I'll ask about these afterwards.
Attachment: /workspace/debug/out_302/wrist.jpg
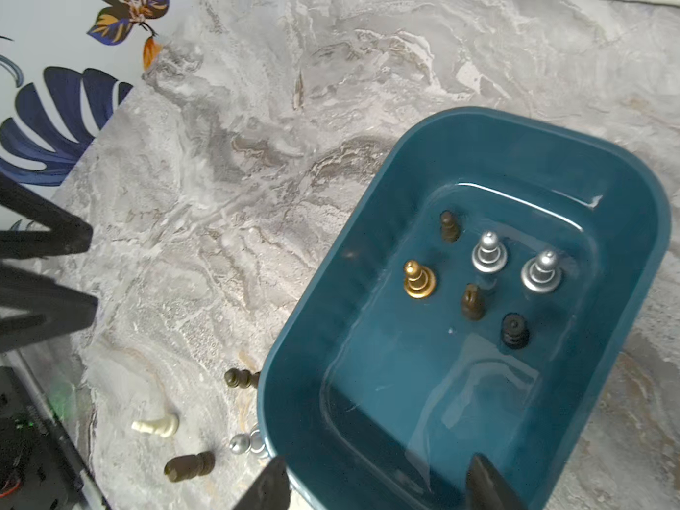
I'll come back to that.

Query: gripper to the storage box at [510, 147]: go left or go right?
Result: Right for the storage box at [510, 147].
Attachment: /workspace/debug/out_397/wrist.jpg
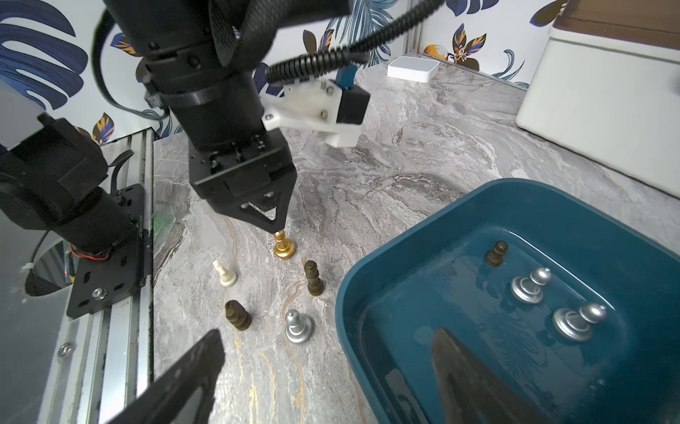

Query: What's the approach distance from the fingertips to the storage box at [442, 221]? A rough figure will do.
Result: Approximately 13 cm.
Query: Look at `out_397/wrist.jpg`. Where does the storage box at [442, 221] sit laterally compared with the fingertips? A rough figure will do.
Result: Should be 10 cm right.
